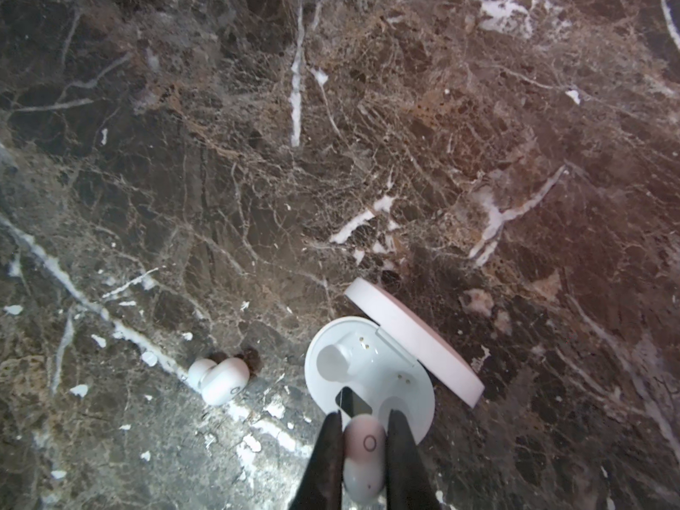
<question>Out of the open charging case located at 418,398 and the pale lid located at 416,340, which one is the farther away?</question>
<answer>The open charging case</answer>
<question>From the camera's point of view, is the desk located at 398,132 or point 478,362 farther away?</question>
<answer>The desk located at 398,132</answer>
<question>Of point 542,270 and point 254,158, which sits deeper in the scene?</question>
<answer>Point 254,158</answer>
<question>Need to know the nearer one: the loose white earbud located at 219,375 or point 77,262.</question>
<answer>The loose white earbud located at 219,375</answer>
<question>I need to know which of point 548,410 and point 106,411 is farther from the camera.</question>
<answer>Point 106,411</answer>
